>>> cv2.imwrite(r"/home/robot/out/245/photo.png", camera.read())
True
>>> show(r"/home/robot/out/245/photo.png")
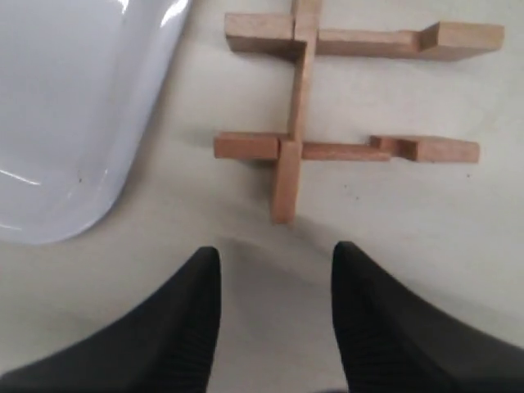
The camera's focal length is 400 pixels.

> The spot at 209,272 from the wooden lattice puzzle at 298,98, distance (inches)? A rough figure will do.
2
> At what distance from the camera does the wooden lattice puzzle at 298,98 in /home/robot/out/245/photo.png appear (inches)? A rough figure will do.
5
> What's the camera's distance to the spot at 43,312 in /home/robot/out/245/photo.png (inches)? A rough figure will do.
6
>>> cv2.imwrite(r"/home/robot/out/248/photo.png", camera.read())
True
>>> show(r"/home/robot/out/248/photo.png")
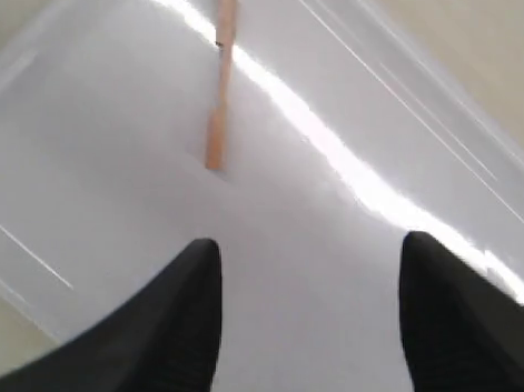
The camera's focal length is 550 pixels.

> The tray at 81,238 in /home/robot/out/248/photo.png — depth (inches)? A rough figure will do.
9
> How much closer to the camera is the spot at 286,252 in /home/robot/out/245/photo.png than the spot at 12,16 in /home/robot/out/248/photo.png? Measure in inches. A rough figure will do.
3
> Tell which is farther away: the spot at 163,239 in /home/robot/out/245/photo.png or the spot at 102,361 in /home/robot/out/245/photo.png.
spot at 163,239 in /home/robot/out/245/photo.png
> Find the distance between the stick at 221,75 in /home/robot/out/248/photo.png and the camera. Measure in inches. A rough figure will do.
9
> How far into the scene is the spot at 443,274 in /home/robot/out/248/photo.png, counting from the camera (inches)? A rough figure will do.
4
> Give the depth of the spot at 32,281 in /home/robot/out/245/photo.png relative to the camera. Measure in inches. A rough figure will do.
6
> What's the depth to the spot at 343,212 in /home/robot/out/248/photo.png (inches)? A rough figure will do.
10
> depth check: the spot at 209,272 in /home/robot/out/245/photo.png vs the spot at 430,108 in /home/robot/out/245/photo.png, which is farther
spot at 430,108 in /home/robot/out/245/photo.png
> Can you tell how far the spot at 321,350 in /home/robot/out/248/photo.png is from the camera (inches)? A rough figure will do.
10
